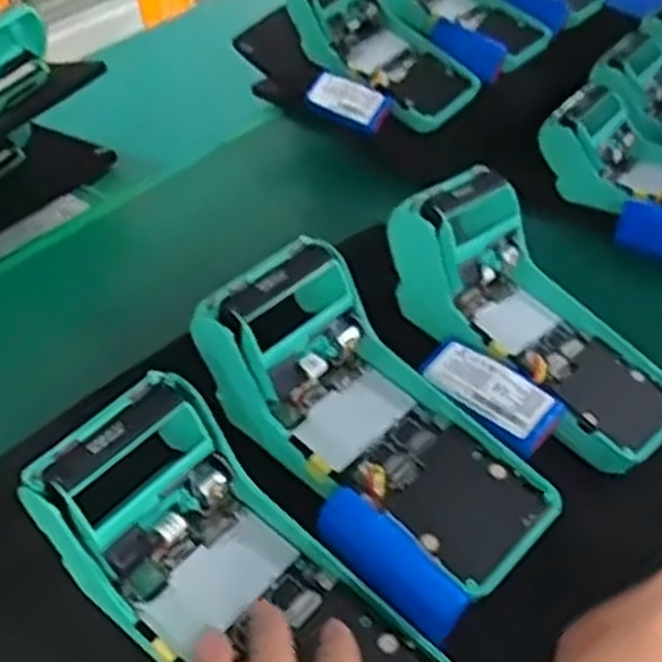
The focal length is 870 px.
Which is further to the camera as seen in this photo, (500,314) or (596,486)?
(500,314)

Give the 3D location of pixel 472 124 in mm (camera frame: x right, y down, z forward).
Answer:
(121, -178, 768)

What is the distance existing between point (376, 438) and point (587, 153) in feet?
1.173

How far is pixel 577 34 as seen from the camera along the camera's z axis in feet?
2.833

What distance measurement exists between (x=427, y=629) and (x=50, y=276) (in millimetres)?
682

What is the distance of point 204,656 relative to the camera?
0.993ft

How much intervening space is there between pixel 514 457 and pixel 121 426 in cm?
18.0

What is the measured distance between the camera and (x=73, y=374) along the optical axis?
0.933 m

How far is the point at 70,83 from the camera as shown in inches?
29.08

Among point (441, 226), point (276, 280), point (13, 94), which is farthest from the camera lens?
point (13, 94)

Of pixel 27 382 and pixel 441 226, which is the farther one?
pixel 27 382

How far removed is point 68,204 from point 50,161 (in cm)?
8.1

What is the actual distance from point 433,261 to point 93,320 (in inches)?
22.63

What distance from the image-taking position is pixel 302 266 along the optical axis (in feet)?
1.304

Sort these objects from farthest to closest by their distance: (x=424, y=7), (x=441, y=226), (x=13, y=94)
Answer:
(x=424, y=7) > (x=13, y=94) > (x=441, y=226)

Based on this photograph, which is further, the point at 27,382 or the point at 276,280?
the point at 27,382

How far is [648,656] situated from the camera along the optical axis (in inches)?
10.42

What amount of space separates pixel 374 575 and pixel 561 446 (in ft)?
0.460

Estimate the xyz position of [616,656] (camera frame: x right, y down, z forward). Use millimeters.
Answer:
(88, 101, 271)

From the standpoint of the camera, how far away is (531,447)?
1.334 ft

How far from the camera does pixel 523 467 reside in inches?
15.68

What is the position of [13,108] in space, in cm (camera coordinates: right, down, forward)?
(-25.6, -17.9, 69.9)

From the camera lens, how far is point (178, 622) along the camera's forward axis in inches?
13.14
